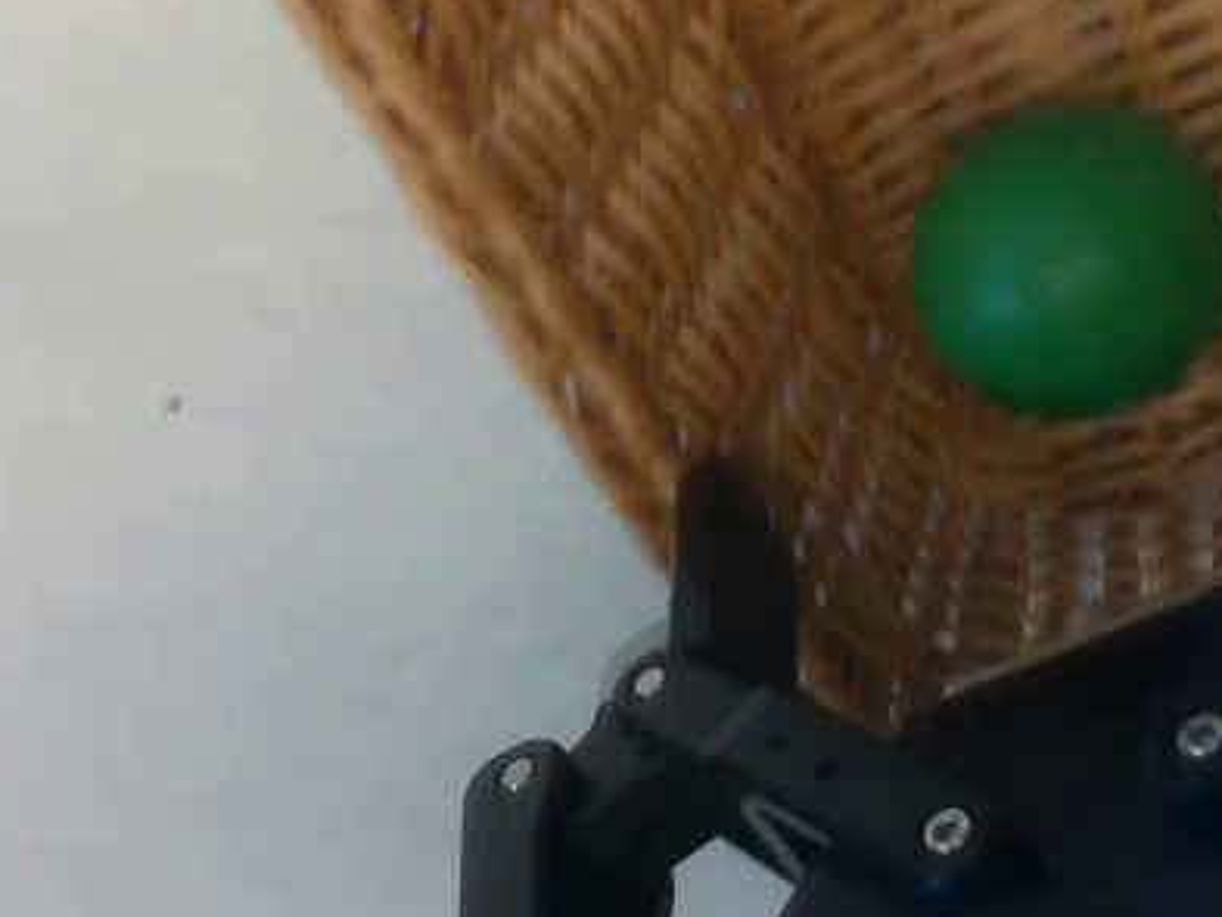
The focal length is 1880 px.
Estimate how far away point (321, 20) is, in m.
0.218
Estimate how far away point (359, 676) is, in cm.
40.4
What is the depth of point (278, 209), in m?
0.322
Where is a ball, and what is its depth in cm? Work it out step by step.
Position in the image: (1071, 256)
Edge pixels: (1072, 104), (1072, 418)
Apparent size = 418 − 104 = 314 px
Actual size ≈ 4.2 cm
Depth = focal length × actual size ÷ apparent size = 1880 × 4.2 ÷ 314 = 25.1 cm
